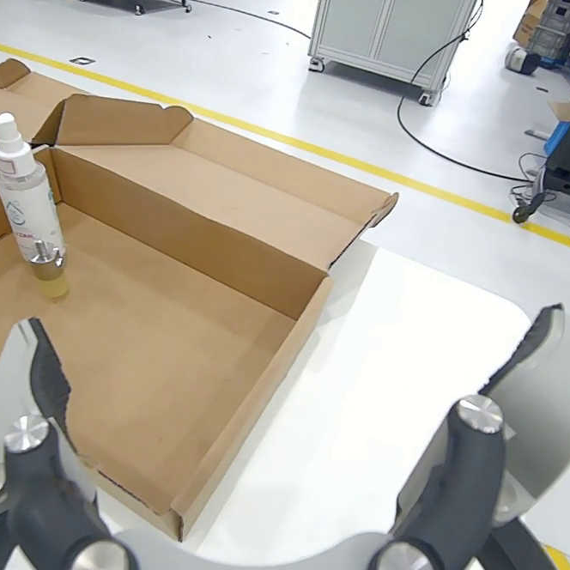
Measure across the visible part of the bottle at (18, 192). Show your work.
Physical span ≈ 4.1 cm
Edge pixels: (0, 199), (48, 183)
Span in the image = √((48 − 0)² + (199 − 183)²) = 51 px
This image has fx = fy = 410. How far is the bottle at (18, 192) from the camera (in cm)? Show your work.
Distance = focal length × physical span ÷ span in the image = 410 × 4.1 ÷ 51 = 33.0 cm
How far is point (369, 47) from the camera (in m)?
2.653
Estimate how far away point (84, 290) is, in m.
0.386
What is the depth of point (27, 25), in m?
2.657
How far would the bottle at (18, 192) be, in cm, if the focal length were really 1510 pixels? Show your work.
Distance = focal length × physical span ÷ span in the image = 1510 × 4.1 ÷ 51 = 121.4 cm
